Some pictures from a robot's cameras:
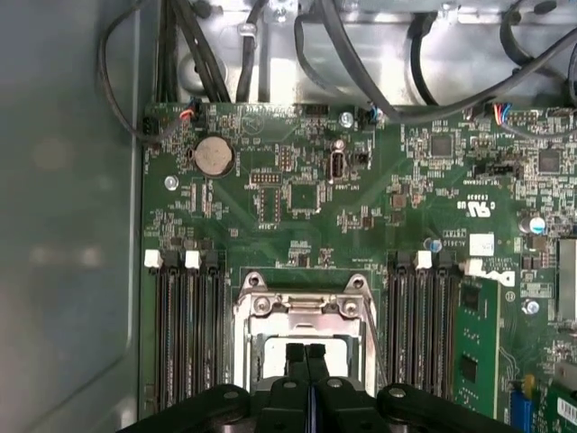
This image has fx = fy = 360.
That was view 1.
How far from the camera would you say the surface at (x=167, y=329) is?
~0.192 m

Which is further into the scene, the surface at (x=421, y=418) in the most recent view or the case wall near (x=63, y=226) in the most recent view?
the case wall near (x=63, y=226) in the most recent view

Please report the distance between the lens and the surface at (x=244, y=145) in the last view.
~0.195 m

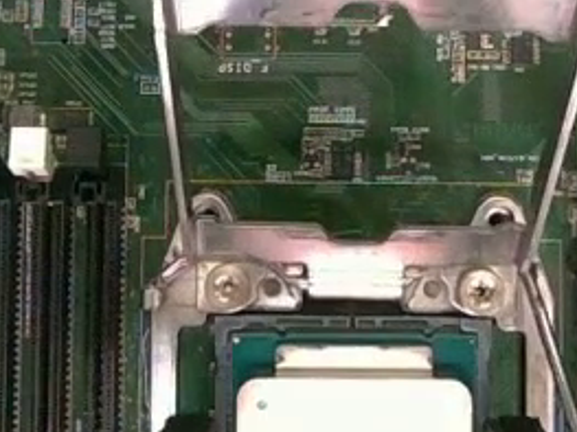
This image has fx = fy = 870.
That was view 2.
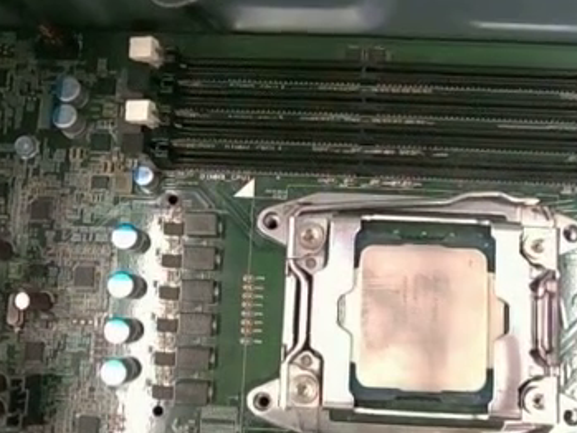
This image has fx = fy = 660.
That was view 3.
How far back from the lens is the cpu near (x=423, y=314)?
~0.193 m

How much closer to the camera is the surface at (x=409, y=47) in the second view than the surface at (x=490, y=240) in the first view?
0.025 m

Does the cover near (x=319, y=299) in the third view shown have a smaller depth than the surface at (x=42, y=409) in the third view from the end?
no

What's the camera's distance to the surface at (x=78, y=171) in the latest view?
~0.214 m

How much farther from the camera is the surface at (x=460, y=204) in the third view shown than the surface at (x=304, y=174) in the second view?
0.037 m

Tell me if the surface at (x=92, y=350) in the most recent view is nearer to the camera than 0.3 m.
yes

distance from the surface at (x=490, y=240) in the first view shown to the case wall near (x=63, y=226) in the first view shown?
~0.202 m

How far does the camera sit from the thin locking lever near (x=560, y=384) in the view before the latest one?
~0.166 m

